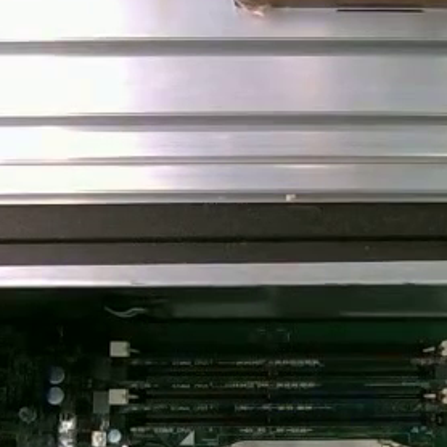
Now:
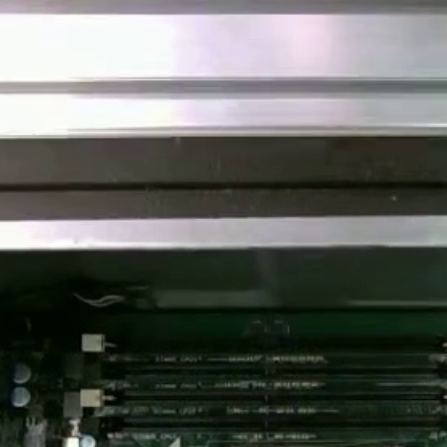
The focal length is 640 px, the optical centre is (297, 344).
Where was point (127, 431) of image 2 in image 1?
[148, 426]
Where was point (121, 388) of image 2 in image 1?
[143, 388]
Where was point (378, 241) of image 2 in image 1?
[354, 281]
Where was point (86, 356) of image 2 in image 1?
[113, 360]
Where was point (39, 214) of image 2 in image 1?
[104, 260]
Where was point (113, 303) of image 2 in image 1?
[137, 314]
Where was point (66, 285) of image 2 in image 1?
[98, 300]
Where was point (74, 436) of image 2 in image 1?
[102, 430]
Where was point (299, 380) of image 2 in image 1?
[298, 381]
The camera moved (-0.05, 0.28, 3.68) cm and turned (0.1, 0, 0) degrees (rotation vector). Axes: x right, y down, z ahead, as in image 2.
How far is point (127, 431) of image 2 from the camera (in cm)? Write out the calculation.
Same point in image 1: (148, 426)
Lens distortion: small
Without the rotation = (148, 426) rotated by (-0.1, 0, 0) degrees = (148, 427)
Shift in x = 148 - 127 = 21 px
Pixels from centre = 148 - 297 = -149 px
Depth = (focal length * move right - pixels from centre * move ahead) / shift = (640 * (-0.05) - (-149) * 3.68) / 21 = (-32 - (-548.32)) / 21 = 516.32 / 21 = 24.6 cm
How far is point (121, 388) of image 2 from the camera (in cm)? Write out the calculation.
Same point in image 1: (143, 388)
Lens distortion: small
Without the rotation = (143, 388) rotated by (-0.1, 0, 0) degrees = (143, 389)
Shift in x = 143 - 121 = 22 px
Pixels from centre = 143 - 297 = -154 px
Depth = (focal length * move right - pixels from centre * move ahead) / shift = (640 * (-0.05) - (-154) * 3.68) / 22 = (-32 - (-566.72)) / 22 = 534.72 / 22 = 24.3 cm
